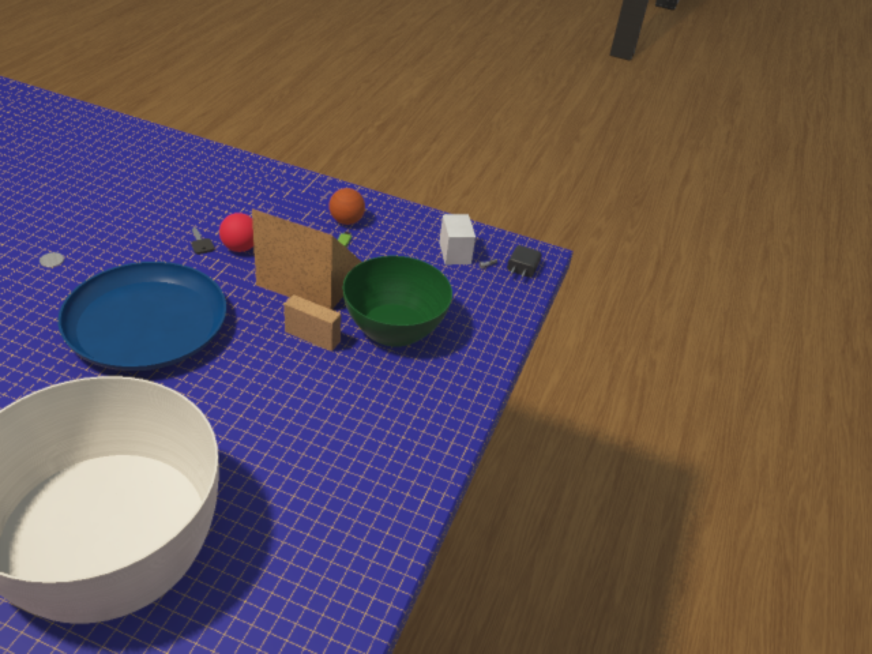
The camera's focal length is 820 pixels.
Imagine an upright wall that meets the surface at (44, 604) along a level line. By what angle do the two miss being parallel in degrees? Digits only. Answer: 9
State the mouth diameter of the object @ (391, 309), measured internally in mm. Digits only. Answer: 108
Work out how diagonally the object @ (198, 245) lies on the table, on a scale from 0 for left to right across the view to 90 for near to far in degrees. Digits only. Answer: 63
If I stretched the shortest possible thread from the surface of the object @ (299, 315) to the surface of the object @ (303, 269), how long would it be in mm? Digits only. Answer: 33
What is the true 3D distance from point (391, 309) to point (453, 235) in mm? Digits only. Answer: 119
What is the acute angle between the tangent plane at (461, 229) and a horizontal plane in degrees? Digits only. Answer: 1
